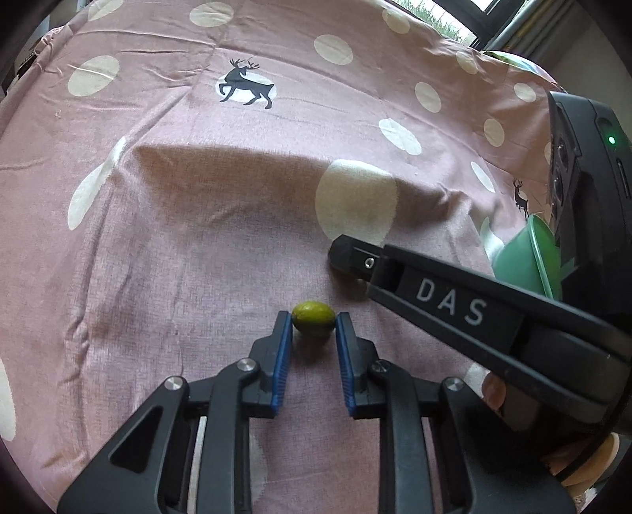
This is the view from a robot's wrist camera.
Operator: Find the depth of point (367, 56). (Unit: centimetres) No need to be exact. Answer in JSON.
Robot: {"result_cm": 29}
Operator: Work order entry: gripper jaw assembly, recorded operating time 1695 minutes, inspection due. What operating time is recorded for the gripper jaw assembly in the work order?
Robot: 1695 minutes
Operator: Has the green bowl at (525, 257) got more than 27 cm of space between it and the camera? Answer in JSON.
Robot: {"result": false}
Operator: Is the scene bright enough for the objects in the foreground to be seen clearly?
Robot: Yes, the foreground objects are clearly visible in what appears to be daylight.
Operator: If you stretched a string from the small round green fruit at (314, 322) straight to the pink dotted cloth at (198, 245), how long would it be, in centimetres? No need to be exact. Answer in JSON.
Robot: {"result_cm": 8}
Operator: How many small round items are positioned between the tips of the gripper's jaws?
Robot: One item
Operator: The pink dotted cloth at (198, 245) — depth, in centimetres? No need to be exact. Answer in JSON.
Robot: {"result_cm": 12}
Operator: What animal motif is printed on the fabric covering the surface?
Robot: The fabric bears a dark silhouette of an antlered deer.
